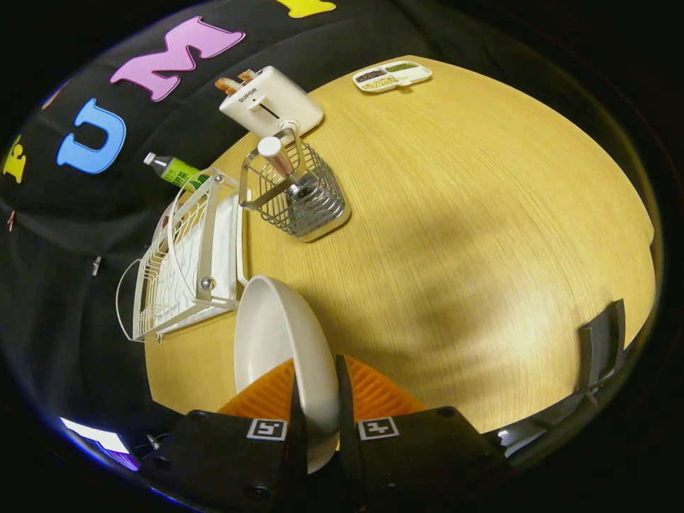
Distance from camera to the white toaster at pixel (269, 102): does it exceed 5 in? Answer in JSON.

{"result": true}

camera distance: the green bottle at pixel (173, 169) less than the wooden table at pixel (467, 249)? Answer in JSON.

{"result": false}

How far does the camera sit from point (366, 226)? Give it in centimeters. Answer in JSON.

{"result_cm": 22.6}

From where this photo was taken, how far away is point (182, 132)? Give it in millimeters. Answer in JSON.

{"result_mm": 500}

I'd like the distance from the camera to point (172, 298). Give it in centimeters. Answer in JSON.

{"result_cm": 39.6}

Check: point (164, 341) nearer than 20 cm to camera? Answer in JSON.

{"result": false}

